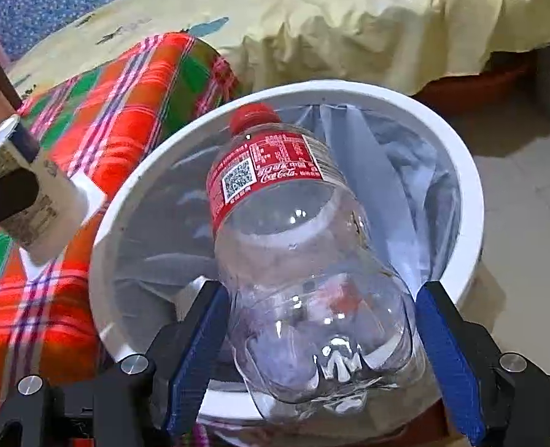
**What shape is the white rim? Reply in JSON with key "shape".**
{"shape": "round"}

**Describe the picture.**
A gripper holds an empty plastic bottle with a red label and cap over a white, plastic-lined container, next to a plaid cloth.

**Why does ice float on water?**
Ice floats because it is less dense than liquid water.

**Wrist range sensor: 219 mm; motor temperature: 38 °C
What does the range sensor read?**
219 mm

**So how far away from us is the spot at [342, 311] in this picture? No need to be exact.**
About 10 centimeters.

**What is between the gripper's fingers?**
A clear plastic bottle

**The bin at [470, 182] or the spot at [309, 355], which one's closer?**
The spot at [309, 355] is nearer the lens.

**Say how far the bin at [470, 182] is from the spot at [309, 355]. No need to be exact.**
Somewhere around 13 centimeters.

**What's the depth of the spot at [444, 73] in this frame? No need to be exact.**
Roughly 61 centimeters.

